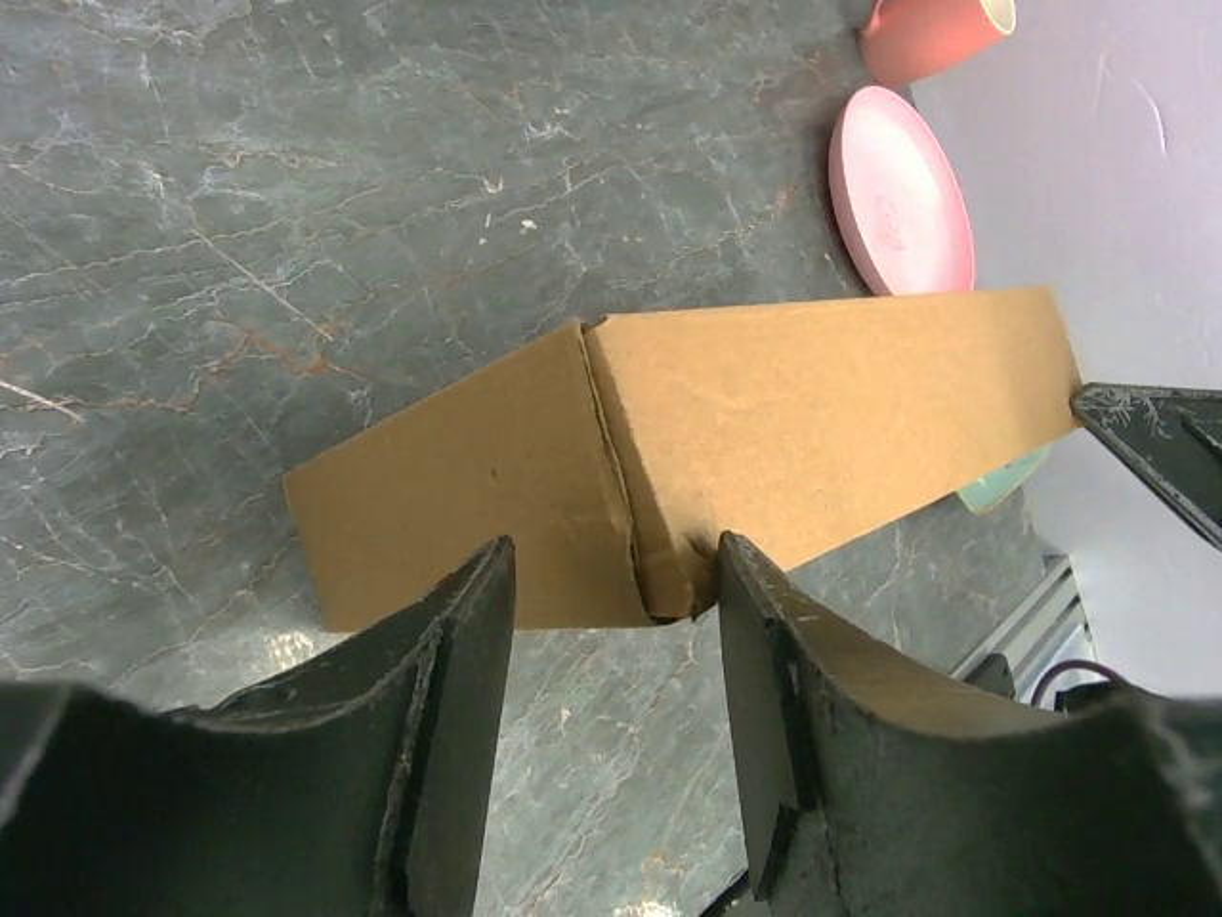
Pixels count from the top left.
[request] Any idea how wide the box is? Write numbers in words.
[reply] Six centimetres
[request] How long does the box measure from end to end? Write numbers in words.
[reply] Thirty centimetres
